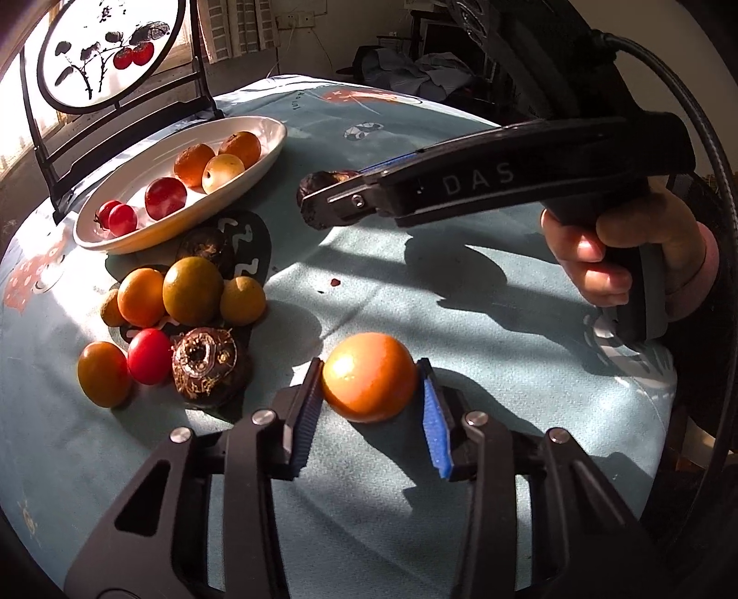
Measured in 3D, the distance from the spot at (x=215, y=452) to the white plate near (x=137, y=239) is 0.166 m.
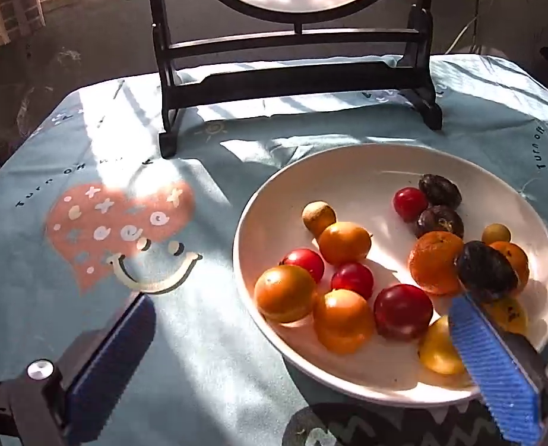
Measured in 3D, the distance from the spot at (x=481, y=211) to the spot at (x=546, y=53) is 1.136 m.
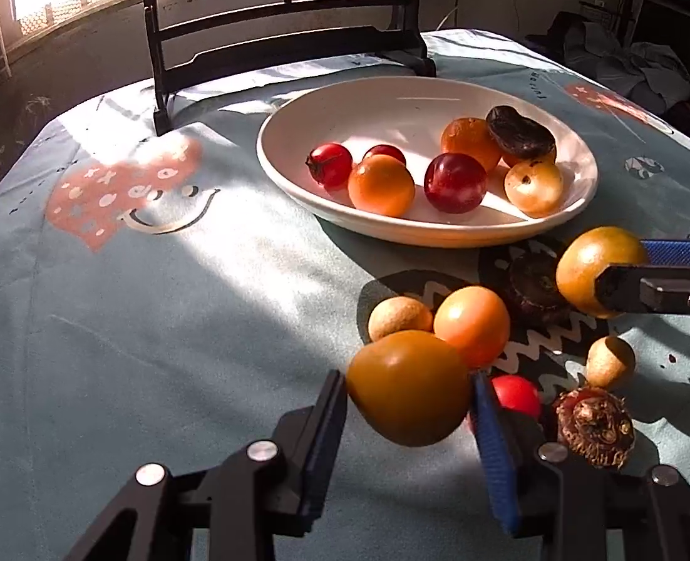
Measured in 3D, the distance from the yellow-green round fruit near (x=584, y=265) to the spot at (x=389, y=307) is 0.087 m.
